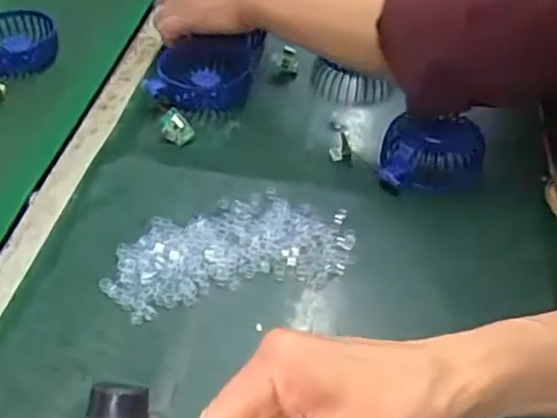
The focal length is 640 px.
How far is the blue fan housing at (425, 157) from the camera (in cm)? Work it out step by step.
Endpoints: (379, 153), (485, 152)
Actual span ≈ 9.0 cm
Span in the image = sqrt((485 - 379)^2 + (153 - 152)^2) = 106 px
Distance = focal length * actual span / span in the image = 640 * 9.0 / 106 = 54.3 cm
